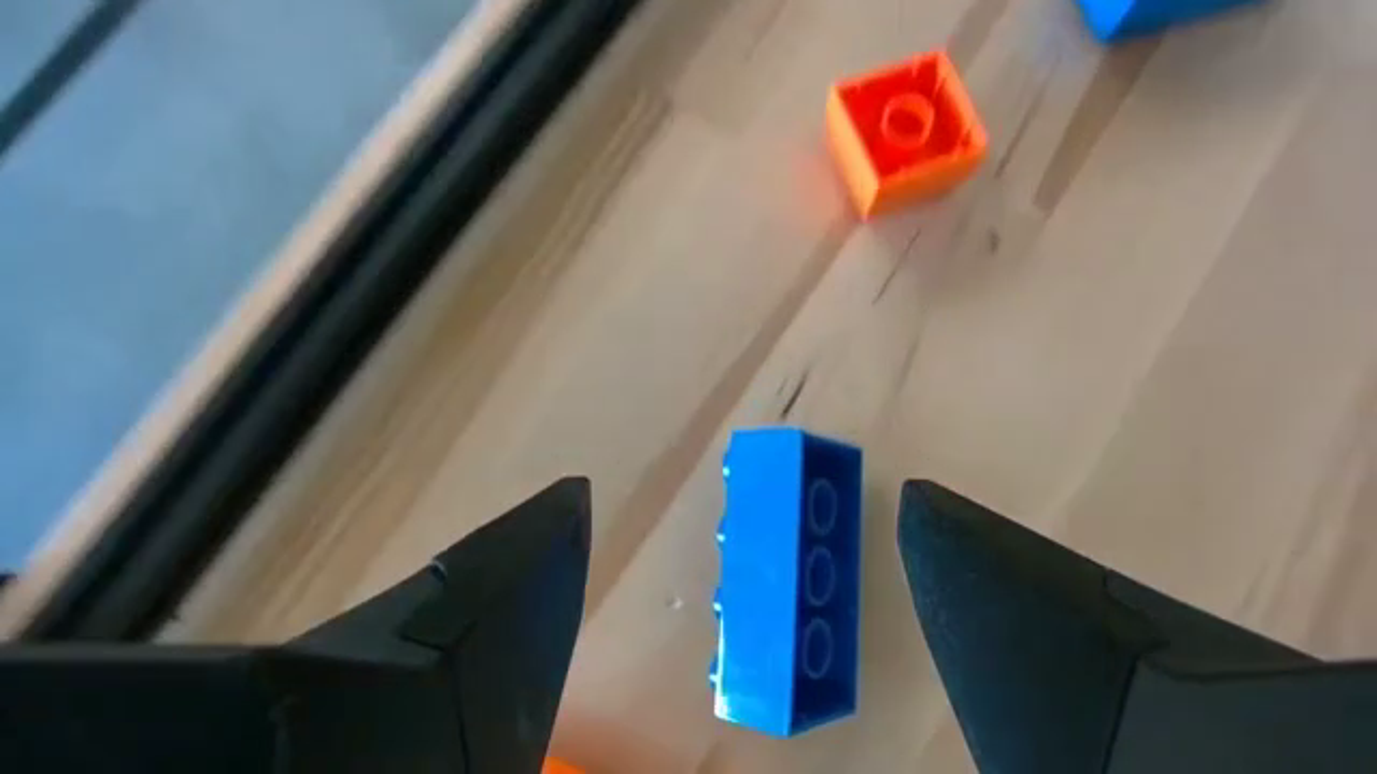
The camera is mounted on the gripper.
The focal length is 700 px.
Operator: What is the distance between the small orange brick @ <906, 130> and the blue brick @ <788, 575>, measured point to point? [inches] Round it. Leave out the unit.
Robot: 5
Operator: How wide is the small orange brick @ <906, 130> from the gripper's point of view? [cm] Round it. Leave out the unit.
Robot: 4
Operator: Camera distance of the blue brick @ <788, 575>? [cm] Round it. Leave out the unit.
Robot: 15
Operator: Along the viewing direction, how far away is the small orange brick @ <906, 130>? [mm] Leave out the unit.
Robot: 184
